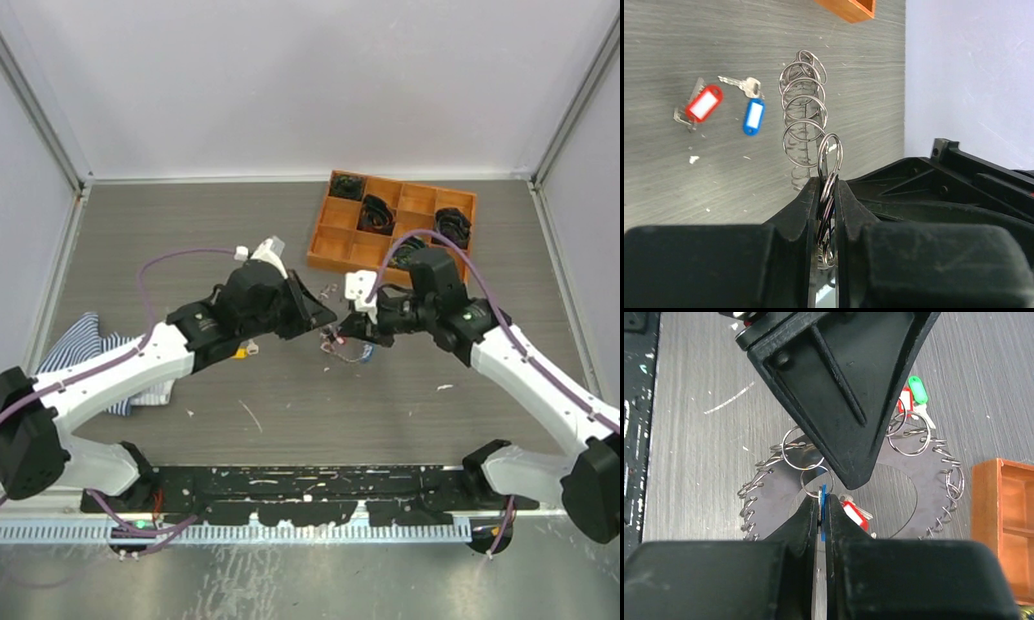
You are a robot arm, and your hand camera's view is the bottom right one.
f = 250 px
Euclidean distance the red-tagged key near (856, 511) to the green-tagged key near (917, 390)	21 cm
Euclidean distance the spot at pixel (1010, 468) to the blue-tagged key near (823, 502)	33 cm
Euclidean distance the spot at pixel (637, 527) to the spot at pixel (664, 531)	3 cm
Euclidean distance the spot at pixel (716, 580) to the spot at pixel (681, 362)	39 cm
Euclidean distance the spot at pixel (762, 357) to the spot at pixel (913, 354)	6 cm
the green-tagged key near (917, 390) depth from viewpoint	39 cm
